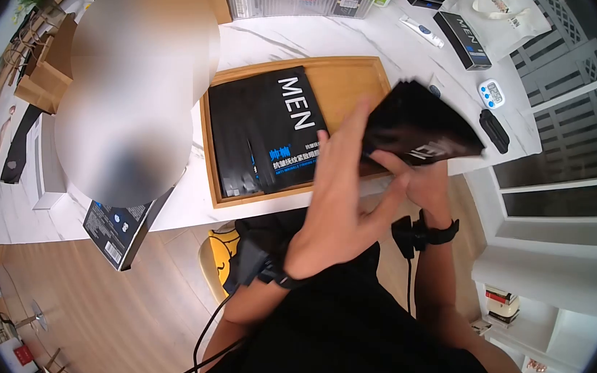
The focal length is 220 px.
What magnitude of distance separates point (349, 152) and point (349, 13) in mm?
317

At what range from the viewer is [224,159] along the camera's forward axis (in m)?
0.271

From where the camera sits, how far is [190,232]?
1062 millimetres

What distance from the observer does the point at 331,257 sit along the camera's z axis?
213 mm

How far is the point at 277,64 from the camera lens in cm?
28.2

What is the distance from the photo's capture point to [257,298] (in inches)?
11.10

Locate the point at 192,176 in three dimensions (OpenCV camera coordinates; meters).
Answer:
(-0.146, -0.013, 0.284)

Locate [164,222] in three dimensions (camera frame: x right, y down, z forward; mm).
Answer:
(-193, 53, 277)

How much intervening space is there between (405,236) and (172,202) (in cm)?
33.3

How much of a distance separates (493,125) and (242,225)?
25.43 inches

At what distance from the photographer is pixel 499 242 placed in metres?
1.150

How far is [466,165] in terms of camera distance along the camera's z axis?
1.108 ft

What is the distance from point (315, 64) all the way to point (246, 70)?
100 mm

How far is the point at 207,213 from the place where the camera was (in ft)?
0.931

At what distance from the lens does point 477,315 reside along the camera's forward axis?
1.037m

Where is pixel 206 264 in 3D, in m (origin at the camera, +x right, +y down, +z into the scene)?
(-0.264, 0.227, 0.578)
